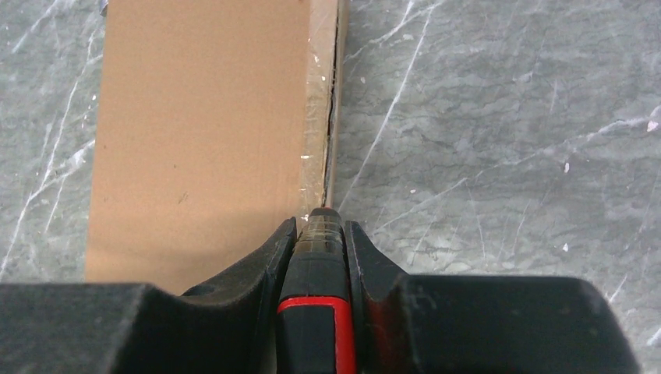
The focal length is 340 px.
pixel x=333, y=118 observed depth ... 24.6 cm
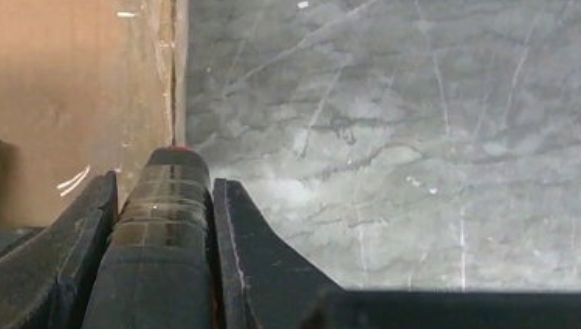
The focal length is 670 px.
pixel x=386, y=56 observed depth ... 29.0 cm
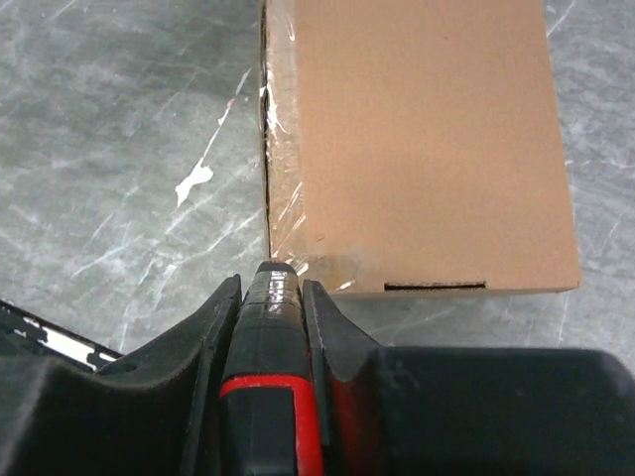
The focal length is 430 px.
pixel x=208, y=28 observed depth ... 31.3 cm
